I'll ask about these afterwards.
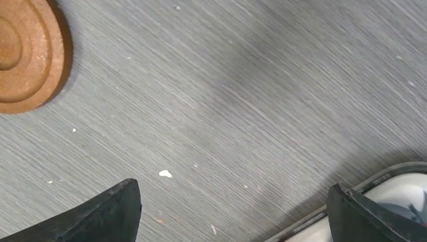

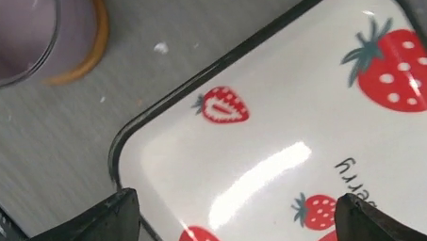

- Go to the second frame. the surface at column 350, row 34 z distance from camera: 31.6 cm.
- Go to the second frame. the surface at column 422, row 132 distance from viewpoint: 32.2 cm.
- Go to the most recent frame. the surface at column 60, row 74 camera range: 32.1 cm.
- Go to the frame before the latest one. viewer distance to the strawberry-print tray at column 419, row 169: 25.4 cm.
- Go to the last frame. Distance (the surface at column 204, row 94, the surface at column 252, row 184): 8.4 cm.
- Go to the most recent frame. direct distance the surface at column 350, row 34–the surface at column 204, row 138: 14.2 cm.
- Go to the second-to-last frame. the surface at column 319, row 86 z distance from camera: 26.1 cm.
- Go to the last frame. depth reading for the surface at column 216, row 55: 32.7 cm.
